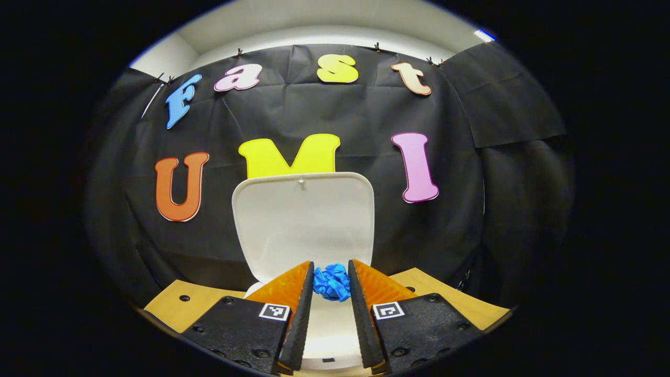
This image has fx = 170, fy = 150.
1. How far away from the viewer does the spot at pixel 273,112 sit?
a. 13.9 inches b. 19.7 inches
b
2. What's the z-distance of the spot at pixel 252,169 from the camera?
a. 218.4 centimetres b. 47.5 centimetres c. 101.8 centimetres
b
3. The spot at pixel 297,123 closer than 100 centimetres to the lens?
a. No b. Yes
b
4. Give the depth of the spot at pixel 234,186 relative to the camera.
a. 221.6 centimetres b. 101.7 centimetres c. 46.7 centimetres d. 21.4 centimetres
c
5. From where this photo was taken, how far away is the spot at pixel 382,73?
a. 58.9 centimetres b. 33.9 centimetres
a
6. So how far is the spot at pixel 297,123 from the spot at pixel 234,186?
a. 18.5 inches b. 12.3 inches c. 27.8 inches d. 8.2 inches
b
